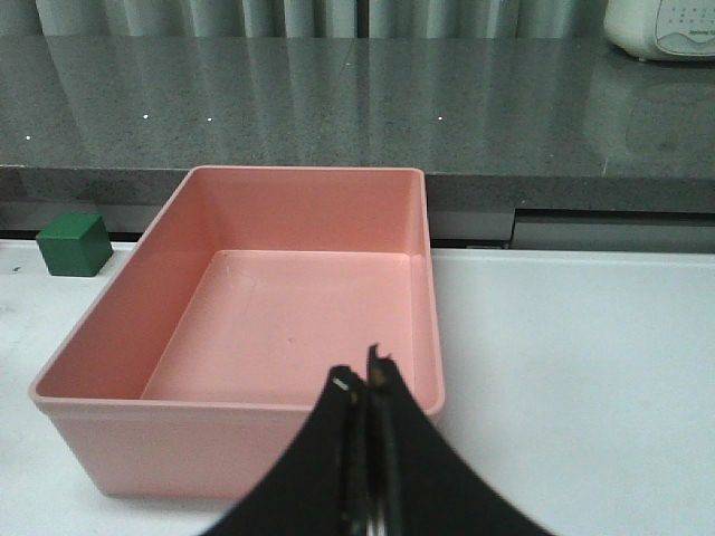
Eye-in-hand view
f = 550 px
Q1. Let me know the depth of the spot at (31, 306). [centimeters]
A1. 55.1 centimeters

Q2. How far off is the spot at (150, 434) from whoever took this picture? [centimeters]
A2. 32.6 centimeters

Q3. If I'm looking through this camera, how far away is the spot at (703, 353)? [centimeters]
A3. 47.9 centimeters

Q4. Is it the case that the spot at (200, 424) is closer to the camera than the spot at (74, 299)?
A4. yes

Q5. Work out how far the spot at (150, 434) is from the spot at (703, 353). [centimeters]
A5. 44.8 centimeters

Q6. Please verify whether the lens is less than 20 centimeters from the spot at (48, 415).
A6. no

